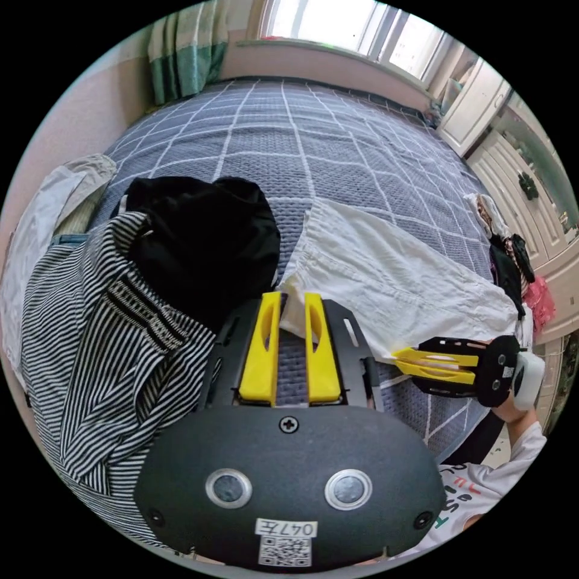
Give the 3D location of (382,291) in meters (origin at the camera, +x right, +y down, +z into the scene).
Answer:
(0.147, -0.005, 0.254)

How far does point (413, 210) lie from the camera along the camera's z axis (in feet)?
1.103

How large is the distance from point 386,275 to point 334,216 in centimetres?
13.7

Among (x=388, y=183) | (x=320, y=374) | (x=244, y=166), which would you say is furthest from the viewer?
(x=388, y=183)

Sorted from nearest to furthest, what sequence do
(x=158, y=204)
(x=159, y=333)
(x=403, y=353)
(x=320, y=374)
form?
(x=320, y=374), (x=159, y=333), (x=158, y=204), (x=403, y=353)

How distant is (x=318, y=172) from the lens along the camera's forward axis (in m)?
0.303

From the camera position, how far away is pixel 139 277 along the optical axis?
120 mm

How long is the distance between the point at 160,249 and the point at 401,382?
0.373 meters

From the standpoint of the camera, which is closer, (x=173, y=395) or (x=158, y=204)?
(x=173, y=395)

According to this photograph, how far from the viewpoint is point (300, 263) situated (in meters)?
0.238

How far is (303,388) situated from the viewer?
0.658 ft

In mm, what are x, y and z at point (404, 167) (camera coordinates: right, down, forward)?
(389, -430, 406)

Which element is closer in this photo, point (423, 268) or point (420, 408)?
point (420, 408)

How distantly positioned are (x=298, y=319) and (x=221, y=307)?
0.304 ft

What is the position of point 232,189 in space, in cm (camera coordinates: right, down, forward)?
(-6.9, -12.3, 17.1)

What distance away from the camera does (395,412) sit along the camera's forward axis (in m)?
0.204

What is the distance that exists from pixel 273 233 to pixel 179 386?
0.204 m

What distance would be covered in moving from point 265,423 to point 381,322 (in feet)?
0.785

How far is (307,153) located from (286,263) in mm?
302

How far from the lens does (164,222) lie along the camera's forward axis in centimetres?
15.3

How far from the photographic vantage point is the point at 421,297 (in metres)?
0.270

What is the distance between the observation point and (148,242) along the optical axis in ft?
0.434
